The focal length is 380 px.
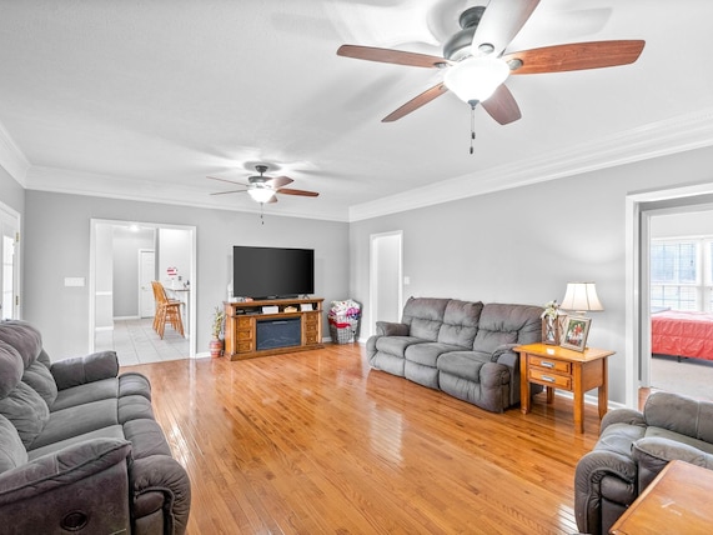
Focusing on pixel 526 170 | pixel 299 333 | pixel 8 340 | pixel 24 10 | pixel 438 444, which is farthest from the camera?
pixel 299 333

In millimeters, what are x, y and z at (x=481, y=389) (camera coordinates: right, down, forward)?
(1204, 1171, 3638)

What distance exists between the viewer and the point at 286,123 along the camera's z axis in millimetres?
3280

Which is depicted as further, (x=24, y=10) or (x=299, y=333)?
(x=299, y=333)

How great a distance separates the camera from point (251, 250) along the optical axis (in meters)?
6.29

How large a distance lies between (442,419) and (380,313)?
4.06 meters

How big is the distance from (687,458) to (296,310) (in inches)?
221

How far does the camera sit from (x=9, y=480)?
53.0 inches

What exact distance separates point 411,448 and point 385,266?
16.2ft

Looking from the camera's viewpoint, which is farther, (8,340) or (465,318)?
(465,318)

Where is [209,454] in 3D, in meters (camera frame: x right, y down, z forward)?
(-1.07, 1.36, 2.81)

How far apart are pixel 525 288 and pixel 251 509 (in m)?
3.61

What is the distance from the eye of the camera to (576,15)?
186 centimetres

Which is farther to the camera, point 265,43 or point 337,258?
point 337,258

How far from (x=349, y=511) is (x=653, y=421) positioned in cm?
177

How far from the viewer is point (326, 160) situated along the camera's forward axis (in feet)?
14.4

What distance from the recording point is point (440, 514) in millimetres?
2083

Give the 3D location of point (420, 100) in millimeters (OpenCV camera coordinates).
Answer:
(377, -980, 2233)

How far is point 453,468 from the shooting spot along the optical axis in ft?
8.44

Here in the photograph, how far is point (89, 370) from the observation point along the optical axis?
121 inches

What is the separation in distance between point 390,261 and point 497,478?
5350 millimetres

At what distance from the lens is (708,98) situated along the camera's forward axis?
2739 mm

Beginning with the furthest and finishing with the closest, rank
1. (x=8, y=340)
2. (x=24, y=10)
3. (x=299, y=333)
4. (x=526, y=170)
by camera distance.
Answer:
(x=299, y=333) > (x=526, y=170) > (x=8, y=340) > (x=24, y=10)
